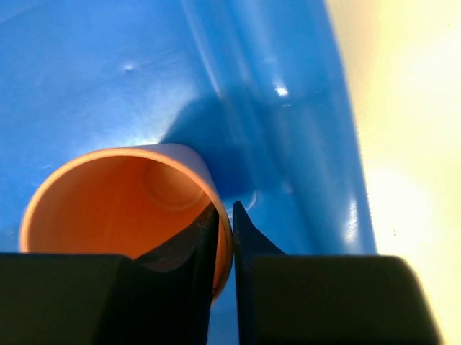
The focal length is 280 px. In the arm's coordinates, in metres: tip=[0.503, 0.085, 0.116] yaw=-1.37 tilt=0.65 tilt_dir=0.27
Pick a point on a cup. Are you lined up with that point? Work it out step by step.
Cup: pixel (120, 200)
Going straight down, the gripper lands at: (225, 206)
Error right in the image ≈ -0.075 m
Error up in the image ≈ -0.010 m (as if seen from straight overhead; perspective puts the point's pixel above the landing spot)
Image right, in the arm's axes = (cos(yaw), sin(yaw)) = (cos(-1.37), sin(-1.37)) = (0.199, -0.980)
Image up, in the arm's axes = (-sin(yaw), cos(yaw)) = (0.980, 0.199)
Move = error right × image right + error up × image up = -0.075 × (0.199, -0.980) + (-0.010) × (0.980, 0.199) = (-0.025, 0.072) m
New position = tip + move = (0.503, 0.085) + (-0.025, 0.072) = (0.478, 0.157) m
Length of the move = √((-0.025)² + 0.072²) = 0.076 m
Lined up (within 0.02 m)? 0.076 ≥ 0.02, so no
